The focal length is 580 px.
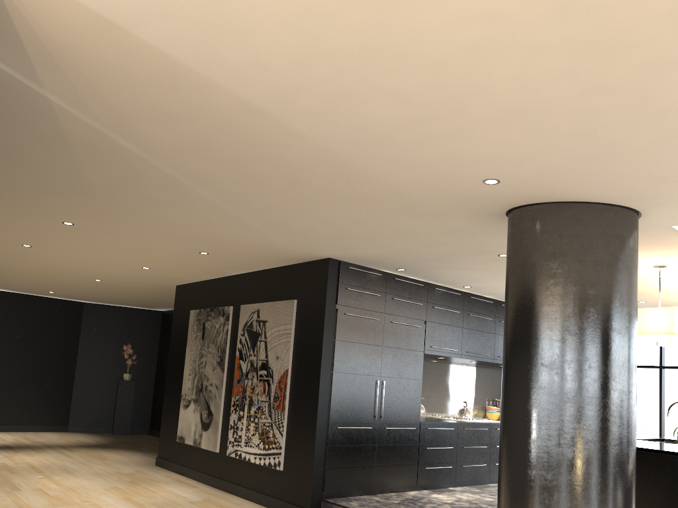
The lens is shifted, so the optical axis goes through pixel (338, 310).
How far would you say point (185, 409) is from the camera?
8193 mm

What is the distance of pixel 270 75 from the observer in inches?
101

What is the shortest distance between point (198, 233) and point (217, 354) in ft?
8.27

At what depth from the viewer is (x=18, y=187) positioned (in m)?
4.52

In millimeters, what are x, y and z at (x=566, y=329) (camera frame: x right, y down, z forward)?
(1485, 129, 3817)

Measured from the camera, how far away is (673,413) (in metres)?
8.92

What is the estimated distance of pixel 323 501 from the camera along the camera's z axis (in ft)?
19.6

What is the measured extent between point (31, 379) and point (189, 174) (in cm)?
962

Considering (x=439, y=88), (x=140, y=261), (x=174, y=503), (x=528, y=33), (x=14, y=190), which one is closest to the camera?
(x=528, y=33)

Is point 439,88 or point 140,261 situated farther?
point 140,261

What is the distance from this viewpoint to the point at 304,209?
4.54m

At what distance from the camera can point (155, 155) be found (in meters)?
3.64

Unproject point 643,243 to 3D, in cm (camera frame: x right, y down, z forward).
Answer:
(251, -55, 481)

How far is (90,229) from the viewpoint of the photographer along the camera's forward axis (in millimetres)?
5737

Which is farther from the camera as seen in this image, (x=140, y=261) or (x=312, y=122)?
(x=140, y=261)

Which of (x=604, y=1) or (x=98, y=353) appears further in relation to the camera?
(x=98, y=353)

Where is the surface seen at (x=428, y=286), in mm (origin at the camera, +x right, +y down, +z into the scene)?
(1098, -295, 7204)

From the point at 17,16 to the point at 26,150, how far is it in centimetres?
163

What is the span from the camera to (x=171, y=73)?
2.61 metres

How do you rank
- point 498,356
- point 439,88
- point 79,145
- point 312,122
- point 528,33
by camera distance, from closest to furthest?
point 528,33
point 439,88
point 312,122
point 79,145
point 498,356

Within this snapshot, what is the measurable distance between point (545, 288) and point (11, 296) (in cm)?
1098

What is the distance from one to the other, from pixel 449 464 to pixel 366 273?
2.68m

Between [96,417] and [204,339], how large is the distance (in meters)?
5.74
